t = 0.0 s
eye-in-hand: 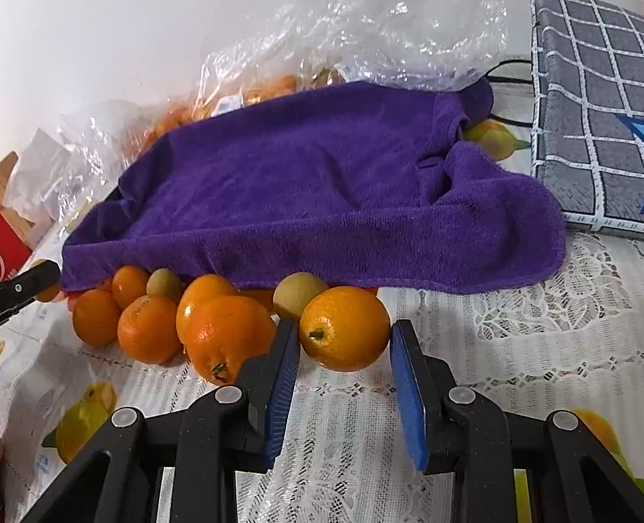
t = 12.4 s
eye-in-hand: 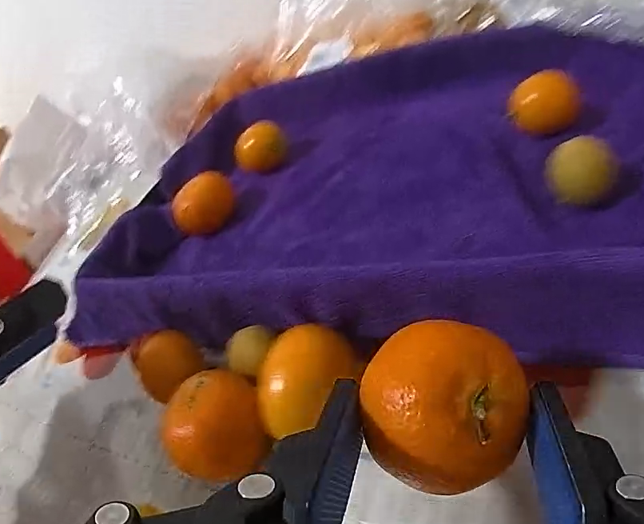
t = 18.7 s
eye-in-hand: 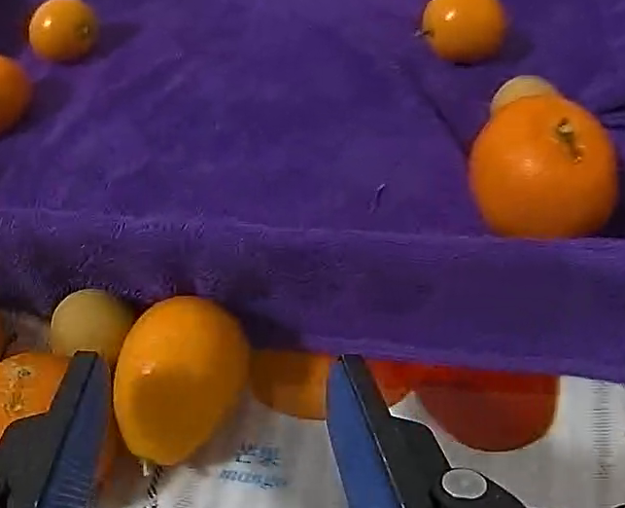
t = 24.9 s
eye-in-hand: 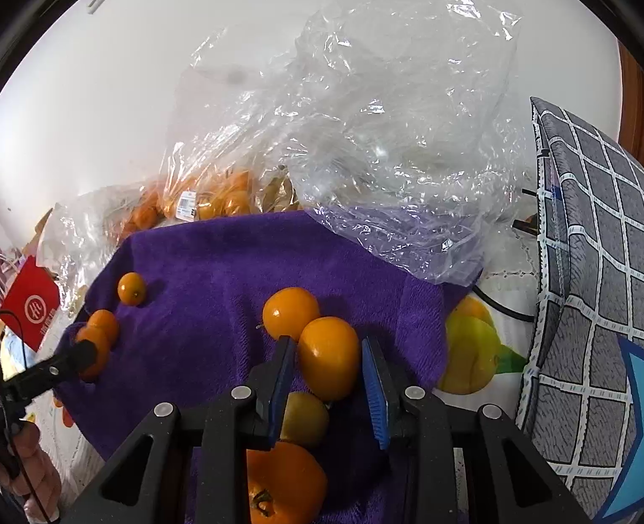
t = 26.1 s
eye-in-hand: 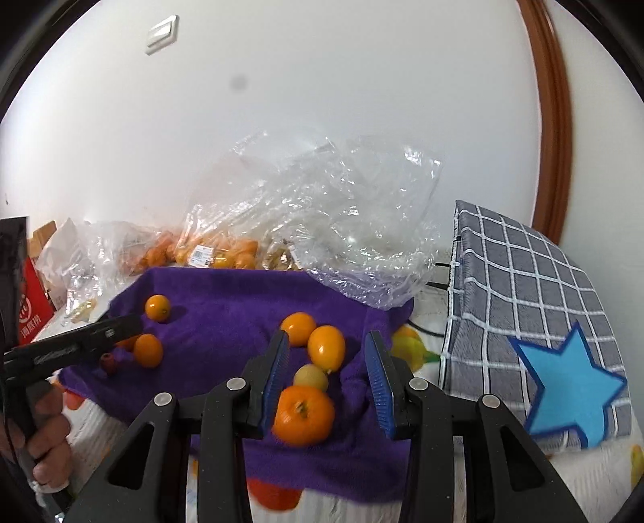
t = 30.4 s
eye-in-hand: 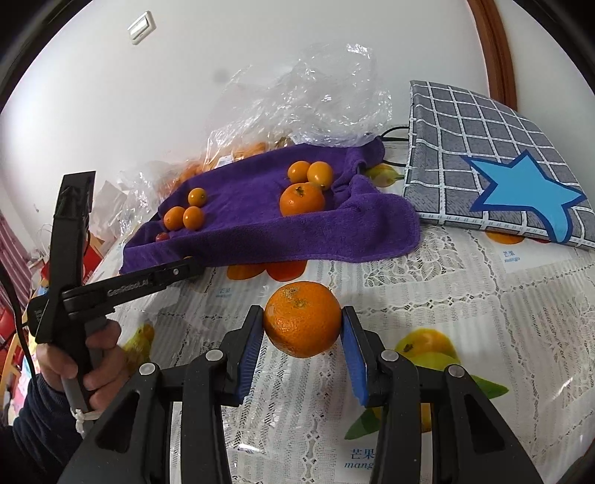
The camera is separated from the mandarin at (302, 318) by 10.3cm.
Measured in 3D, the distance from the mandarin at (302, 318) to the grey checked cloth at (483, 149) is 29.2cm.
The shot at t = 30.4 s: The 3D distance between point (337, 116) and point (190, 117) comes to 40.9cm.
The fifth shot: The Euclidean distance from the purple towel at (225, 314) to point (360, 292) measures 15.6cm.
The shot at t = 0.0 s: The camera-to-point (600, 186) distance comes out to 13.5cm.
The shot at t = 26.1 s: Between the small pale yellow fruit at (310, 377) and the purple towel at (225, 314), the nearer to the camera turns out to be the small pale yellow fruit.
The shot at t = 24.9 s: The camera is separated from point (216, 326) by 17.3cm.
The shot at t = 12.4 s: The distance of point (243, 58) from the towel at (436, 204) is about 35.6cm.
